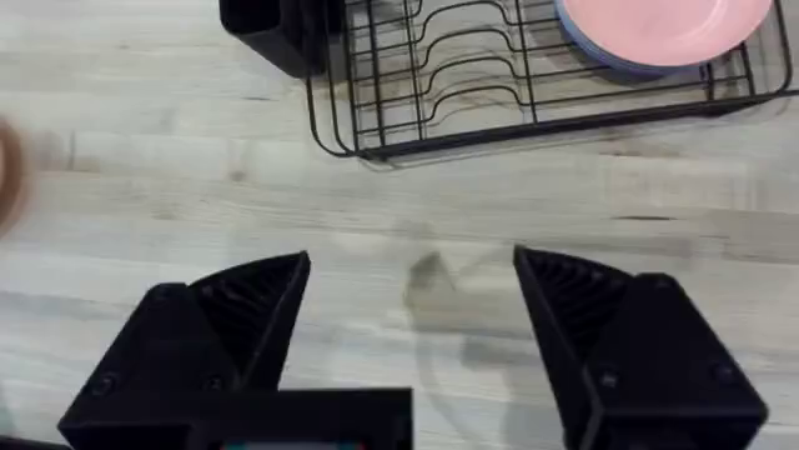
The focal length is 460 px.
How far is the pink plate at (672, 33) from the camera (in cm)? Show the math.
True span ≈ 13.1 cm
Edges: (583, 33), (750, 33)
Span in the image = 750 - 583 = 167 px
Distance from the camera = focal length * true span / span in the image = 460 * 13.1 / 167 = 36.1 cm
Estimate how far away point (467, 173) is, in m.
0.454
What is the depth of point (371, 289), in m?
0.456
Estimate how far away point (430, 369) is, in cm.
44.1
